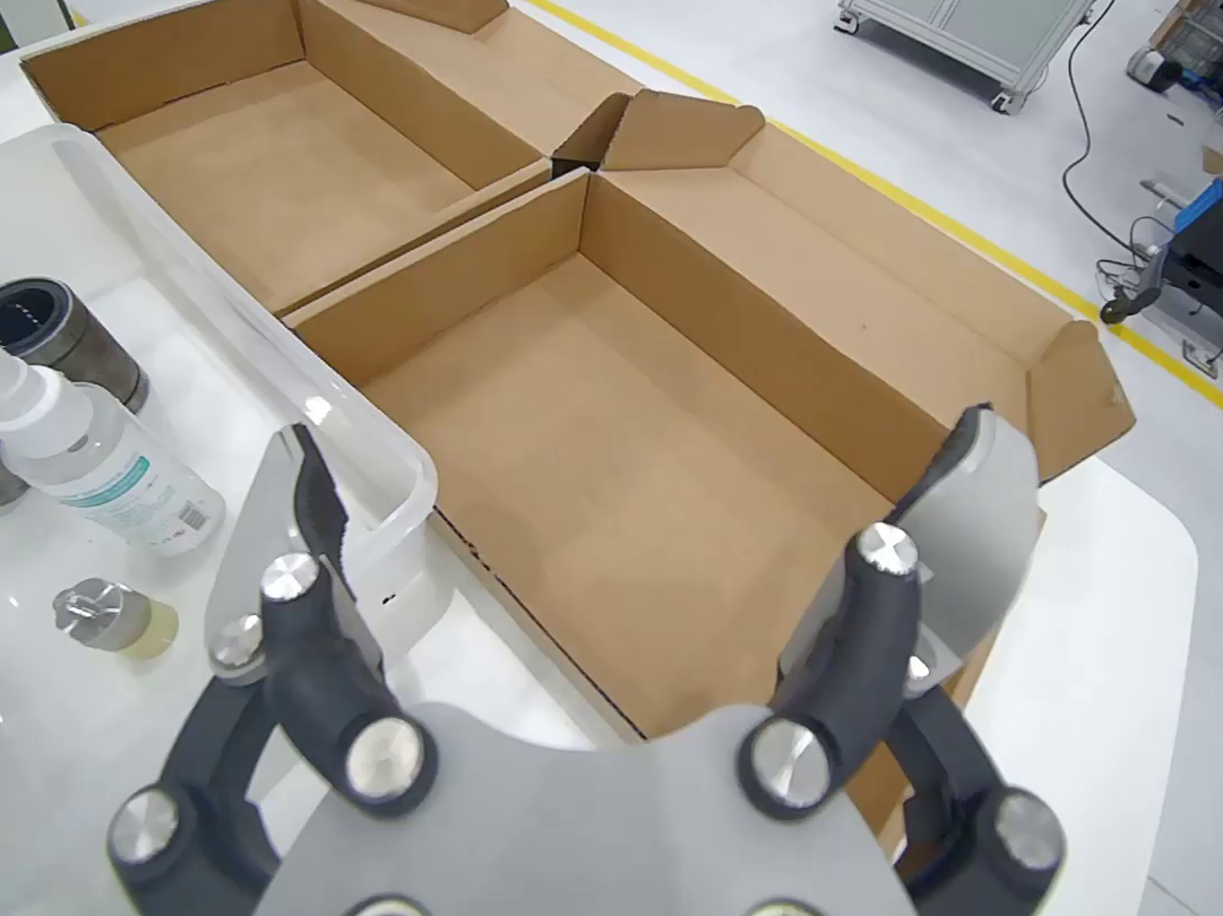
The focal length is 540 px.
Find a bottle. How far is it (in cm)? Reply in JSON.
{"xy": [70, 438], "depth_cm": 17.8}
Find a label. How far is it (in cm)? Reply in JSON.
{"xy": [140, 492], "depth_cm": 21.1}
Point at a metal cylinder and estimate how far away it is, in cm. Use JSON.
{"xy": [40, 322], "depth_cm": 25.4}
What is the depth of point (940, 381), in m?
0.33
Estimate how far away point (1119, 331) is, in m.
1.55
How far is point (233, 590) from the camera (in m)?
0.09
